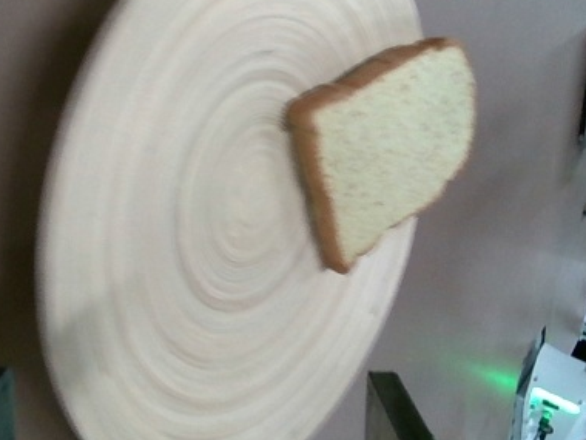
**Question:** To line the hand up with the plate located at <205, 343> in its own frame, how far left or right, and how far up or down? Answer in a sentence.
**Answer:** Aligning the claw with the plate located at <205, 343> in gripper coordinates takes 0.1 inches to the left and 1.7 inches down.

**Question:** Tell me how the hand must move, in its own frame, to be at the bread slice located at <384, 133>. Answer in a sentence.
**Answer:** Move 4.0 inches to the right, 2.3 inches up and 7.9 inches forward.

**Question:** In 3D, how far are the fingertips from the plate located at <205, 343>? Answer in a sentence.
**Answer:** It's 5.6 inches.

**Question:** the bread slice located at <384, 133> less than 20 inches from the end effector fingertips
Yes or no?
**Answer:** Yes

